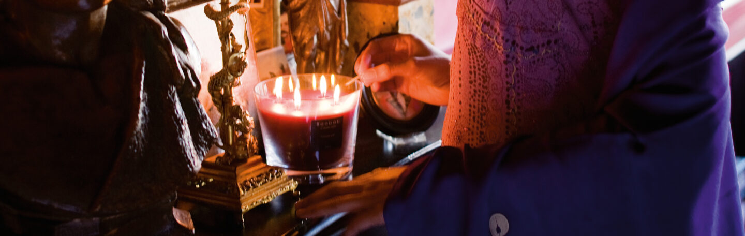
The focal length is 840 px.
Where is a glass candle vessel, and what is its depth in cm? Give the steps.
Pixel: (309, 124)
Endpoints: (292, 76), (329, 179)
Apparent size = √((329 - 292)² + (179 - 76)²) = 109 px
Actual size ≈ 17.3 cm
Distance from the camera = focal length × actual size / apparent size = 840 × 17.3 / 109 = 133.3 cm
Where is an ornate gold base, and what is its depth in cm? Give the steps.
Pixel: (236, 185)
Endpoints: (178, 190), (294, 181)
Apparent size = √((294 - 178)² + (190 - 181)²) = 116 px
Actual size ≈ 16.3 cm
Distance from the camera = focal length × actual size / apparent size = 840 × 16.3 / 116 = 118.0 cm
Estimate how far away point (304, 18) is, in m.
1.487
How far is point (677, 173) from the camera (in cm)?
104.3
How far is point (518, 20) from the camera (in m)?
1.142
